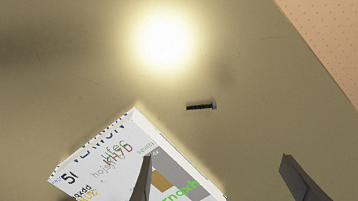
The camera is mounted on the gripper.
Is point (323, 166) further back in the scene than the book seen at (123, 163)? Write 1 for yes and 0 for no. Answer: 1
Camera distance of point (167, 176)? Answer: approximately 21.8 centimetres
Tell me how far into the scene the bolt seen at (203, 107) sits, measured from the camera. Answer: approximately 20.3 centimetres
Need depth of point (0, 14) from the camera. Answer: approximately 16.5 centimetres
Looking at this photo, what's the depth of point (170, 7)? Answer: approximately 16.8 centimetres
